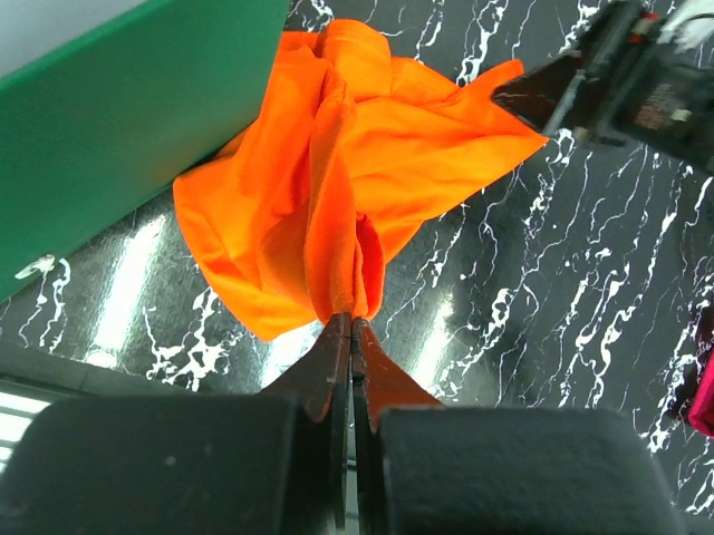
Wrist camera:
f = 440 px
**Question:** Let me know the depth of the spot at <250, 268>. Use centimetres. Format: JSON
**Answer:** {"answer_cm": 34.3}

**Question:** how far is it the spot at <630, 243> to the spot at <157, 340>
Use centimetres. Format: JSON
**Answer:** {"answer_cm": 54.1}

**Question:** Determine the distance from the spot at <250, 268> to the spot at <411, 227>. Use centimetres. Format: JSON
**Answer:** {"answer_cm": 16.9}

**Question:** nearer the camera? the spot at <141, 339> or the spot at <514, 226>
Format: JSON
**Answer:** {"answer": "spot at <141, 339>"}

